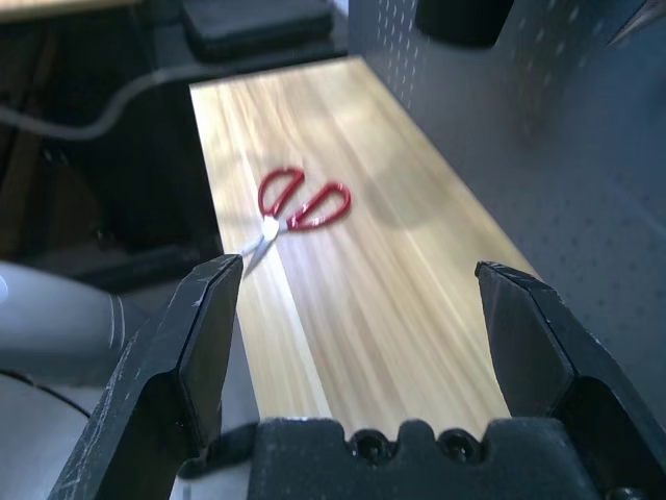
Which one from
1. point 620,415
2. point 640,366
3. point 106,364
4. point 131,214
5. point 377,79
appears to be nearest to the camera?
point 620,415

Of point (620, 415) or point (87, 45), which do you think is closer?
point (620, 415)

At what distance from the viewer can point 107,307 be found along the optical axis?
416mm

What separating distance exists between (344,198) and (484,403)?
25.5cm

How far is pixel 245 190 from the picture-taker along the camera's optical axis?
491 mm

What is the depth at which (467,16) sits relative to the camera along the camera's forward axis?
0.263 metres

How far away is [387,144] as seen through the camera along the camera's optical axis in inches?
21.59

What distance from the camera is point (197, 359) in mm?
86

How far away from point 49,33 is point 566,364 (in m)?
0.877

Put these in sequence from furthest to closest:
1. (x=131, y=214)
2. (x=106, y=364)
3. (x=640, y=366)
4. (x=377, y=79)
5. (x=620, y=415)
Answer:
1. (x=131, y=214)
2. (x=377, y=79)
3. (x=106, y=364)
4. (x=640, y=366)
5. (x=620, y=415)

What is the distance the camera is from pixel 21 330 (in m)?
0.348

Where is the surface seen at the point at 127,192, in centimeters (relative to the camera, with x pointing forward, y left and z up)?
(101.7, 49.2, 14.1)

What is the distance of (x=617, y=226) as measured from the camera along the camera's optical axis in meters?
0.305

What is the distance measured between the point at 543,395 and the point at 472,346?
29.2 cm

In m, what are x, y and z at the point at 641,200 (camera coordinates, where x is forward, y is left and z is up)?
(0.282, -0.217, 0.033)

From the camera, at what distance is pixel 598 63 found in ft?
0.936

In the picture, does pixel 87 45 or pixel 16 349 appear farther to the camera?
pixel 87 45

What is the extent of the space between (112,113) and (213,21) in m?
0.329

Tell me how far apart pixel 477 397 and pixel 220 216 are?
1.039ft

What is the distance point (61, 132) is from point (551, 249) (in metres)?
0.921

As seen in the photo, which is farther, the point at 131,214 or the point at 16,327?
the point at 131,214

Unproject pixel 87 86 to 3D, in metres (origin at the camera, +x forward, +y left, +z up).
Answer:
(0.774, 0.450, 0.306)

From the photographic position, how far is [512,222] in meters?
0.424
